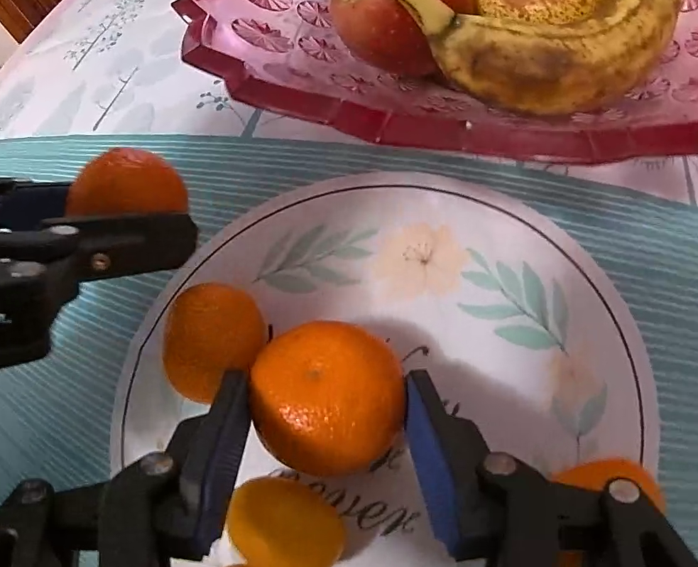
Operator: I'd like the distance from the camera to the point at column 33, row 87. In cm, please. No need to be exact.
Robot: Its depth is about 31 cm.
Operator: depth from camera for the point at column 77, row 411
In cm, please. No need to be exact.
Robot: Roughly 16 cm from the viewpoint.
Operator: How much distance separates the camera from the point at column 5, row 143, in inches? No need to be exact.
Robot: 11 in from the camera.
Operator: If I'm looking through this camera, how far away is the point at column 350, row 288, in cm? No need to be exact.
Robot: Roughly 16 cm from the viewpoint.
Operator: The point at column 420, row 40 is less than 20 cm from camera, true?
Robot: yep
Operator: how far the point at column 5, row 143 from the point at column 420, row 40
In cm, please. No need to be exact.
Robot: Roughly 35 cm in a straight line.
